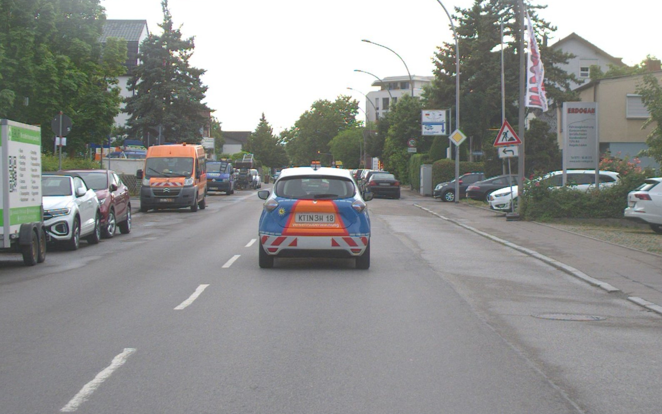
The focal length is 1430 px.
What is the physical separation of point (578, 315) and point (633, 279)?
5.56 meters

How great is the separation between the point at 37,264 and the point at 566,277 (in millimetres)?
8402

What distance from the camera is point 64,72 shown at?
149ft

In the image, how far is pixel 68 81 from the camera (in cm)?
4538

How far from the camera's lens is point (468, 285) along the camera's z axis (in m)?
19.2

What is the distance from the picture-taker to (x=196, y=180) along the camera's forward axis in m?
51.7

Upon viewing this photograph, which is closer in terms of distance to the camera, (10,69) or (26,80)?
(10,69)

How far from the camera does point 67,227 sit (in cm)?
2711

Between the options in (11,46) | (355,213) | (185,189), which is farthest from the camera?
(185,189)

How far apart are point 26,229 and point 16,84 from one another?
75.2 feet

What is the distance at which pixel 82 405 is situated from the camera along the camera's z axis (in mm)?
9226

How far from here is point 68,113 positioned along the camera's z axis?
1839 inches

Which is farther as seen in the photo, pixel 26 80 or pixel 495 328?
pixel 26 80

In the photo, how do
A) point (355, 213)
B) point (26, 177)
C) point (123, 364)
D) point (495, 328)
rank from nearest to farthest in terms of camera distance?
1. point (123, 364)
2. point (495, 328)
3. point (355, 213)
4. point (26, 177)

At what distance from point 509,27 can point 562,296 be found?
59.6 meters

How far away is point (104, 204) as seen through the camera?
29817 mm

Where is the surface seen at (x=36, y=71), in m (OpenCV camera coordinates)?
(-9.35, -4.27, 45.44)

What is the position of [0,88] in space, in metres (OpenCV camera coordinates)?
(-9.26, -3.30, 40.09)

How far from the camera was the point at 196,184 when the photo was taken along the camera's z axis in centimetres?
5158

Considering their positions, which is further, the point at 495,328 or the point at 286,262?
the point at 286,262

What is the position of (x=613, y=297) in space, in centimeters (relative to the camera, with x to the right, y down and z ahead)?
(366, 116, 1847)

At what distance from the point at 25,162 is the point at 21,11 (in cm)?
2497

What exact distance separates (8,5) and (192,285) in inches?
1184
